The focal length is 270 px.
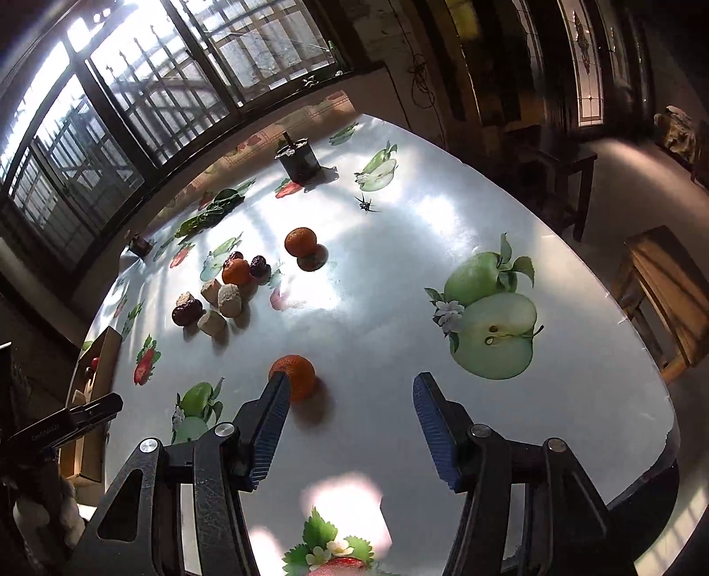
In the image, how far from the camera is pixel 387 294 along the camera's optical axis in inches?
8.11

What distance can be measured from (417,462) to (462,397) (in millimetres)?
44

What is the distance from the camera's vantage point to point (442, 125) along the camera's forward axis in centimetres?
119.7

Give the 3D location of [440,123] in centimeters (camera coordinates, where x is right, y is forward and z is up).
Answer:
(49.3, 118.7, 100.1)

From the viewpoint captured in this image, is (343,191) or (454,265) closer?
(454,265)

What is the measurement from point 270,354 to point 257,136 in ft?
2.062

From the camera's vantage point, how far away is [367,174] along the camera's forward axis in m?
0.338

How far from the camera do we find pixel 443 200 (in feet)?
0.720

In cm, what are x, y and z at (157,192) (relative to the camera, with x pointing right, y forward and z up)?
(-103.5, 109.8, 61.0)

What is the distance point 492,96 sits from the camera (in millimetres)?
813

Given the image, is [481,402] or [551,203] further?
[551,203]

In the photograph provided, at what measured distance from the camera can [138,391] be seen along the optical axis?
0.269 metres

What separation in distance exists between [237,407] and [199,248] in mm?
350

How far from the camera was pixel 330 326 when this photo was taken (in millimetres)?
209

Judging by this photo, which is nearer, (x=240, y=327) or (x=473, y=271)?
(x=473, y=271)

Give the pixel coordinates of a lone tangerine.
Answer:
(294, 376)

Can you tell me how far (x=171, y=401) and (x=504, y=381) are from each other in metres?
0.299

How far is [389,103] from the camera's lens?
1.083m
